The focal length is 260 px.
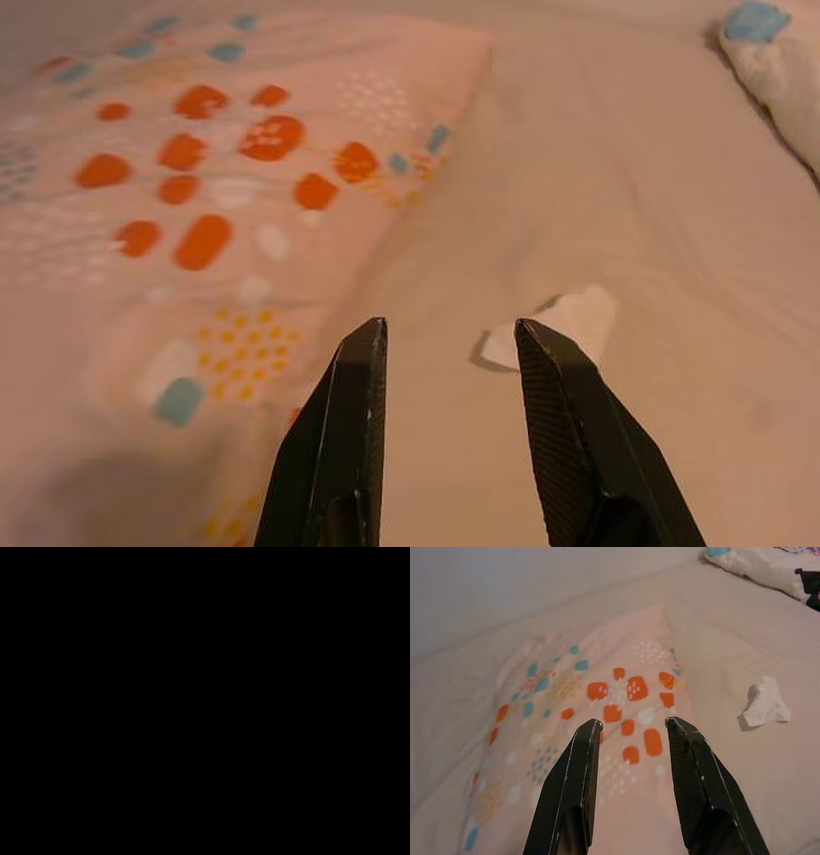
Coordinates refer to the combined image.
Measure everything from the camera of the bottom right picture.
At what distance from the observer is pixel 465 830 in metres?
0.342

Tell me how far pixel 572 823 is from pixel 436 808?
0.562 m

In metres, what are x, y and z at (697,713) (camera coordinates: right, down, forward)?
(0.152, 0.024, 0.499)

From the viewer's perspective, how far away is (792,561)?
794 millimetres

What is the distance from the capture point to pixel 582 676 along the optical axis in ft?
1.364

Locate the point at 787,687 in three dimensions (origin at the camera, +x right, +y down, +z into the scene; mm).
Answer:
(338, -28, 519)

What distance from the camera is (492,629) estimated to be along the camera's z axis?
2.698ft

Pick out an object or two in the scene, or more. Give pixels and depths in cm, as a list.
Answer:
- pillow (603, 694): 38.6 cm

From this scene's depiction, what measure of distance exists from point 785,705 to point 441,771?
0.696 m

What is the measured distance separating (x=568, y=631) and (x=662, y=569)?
0.577 m

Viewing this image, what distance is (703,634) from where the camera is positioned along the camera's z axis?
2.106ft

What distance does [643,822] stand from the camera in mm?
285

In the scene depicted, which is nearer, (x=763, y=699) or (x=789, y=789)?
(x=789, y=789)

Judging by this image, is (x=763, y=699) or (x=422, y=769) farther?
(x=422, y=769)

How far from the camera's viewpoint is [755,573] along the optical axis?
33.20 inches

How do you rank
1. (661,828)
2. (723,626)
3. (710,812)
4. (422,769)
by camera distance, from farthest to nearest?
1. (723,626)
2. (422,769)
3. (661,828)
4. (710,812)

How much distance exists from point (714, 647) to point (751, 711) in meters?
0.197

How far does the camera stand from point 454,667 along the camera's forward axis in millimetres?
759
